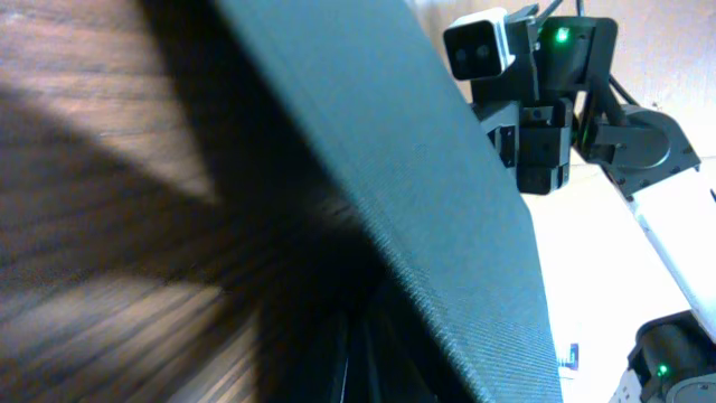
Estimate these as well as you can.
Q1. If I'm looking through this camera, how far away is pixel column 681, row 104 (cm)?
A1. 74.3 cm

Q2. What depth would a depth sensor at the camera report for pixel column 165, row 314 (cm)?
A2. 8.0 cm

Q3. Pixel column 481, row 93 nearer to the lens than pixel column 333, row 305?
A3. no

Q4. distance from pixel column 581, row 303 to pixel column 333, row 305 (cm)?
A4. 100.5 cm

Q5. Let me check the distance from pixel column 481, row 93 to pixel column 165, row 314. Use cm.
A5. 27.0 cm

Q6. Need the camera-distance difference: pixel column 624, row 308 minus pixel column 424, row 174. Use cm.
A6. 80.0 cm

Q7. Pixel column 581, row 303 — depth (cm)?
A7. 94.1 cm

